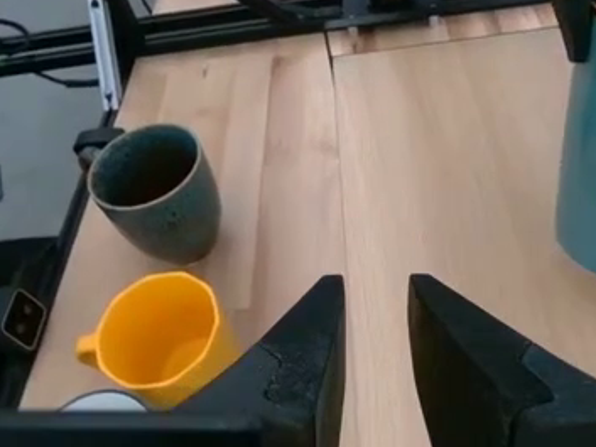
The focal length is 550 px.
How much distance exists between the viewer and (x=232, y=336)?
42.4cm

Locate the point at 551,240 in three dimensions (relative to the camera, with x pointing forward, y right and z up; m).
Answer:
(0.316, 0.150, -0.010)

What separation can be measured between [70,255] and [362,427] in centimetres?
40.9

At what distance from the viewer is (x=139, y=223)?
1.505 ft

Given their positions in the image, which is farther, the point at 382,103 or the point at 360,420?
the point at 382,103

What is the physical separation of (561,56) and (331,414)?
1.368ft

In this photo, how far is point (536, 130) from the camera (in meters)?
0.369

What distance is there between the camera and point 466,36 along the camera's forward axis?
0.686 m

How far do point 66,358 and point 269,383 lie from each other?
492mm

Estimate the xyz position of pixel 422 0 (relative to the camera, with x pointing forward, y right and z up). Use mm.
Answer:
(703, 166, 294)

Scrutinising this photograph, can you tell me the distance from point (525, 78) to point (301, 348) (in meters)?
0.392

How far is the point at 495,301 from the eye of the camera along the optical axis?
0.301 m

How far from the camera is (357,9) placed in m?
0.725

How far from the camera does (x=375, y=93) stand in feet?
1.388

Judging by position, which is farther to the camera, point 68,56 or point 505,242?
point 68,56

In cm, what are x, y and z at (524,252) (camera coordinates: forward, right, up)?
(31.5, 13.3, -1.7)

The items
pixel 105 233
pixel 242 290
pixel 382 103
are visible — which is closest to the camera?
pixel 382 103

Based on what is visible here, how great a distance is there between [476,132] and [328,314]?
325mm

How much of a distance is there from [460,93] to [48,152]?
1.921m

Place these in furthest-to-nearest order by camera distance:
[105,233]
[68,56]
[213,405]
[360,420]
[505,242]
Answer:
[68,56] > [105,233] > [505,242] > [360,420] > [213,405]

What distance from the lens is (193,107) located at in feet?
2.280

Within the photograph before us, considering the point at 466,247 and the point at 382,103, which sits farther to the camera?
the point at 382,103

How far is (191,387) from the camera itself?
382 millimetres
